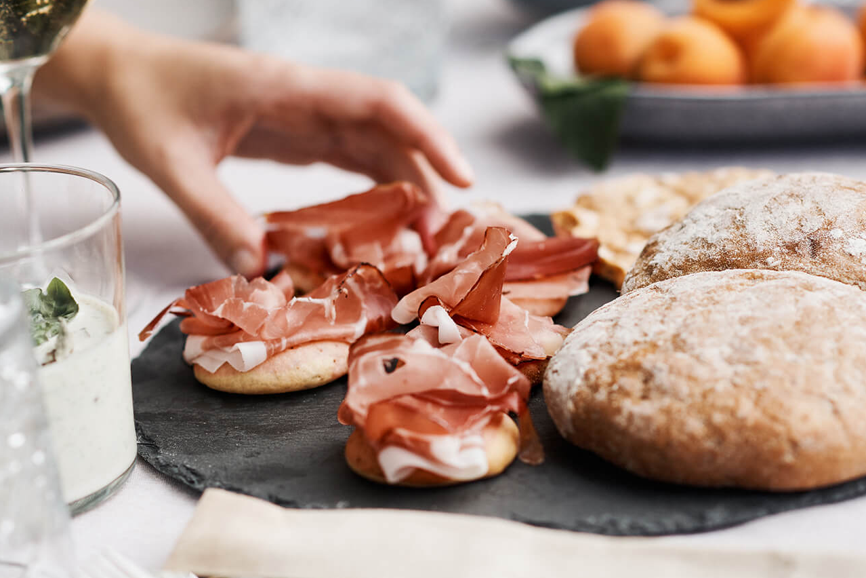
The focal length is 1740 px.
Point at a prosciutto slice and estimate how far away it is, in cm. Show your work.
Location: (277, 317)
Edge pixels: (139, 335), (394, 298)
Size in pixels = √((394 - 139)² + (335 - 298)²) = 258 px
Physical size ≈ 8.9 cm
Distance from the camera = focal length × physical size / size in pixels = 1740 × 8.9 / 258 = 60.0 cm
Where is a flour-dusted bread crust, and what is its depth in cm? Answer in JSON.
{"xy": [748, 383], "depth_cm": 50.7}
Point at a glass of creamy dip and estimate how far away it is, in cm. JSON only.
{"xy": [55, 294], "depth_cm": 52.1}
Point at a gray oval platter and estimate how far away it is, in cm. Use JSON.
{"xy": [537, 496], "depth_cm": 51.9}
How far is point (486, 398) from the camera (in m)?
0.533
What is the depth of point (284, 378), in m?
0.588
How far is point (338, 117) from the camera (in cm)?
71.8
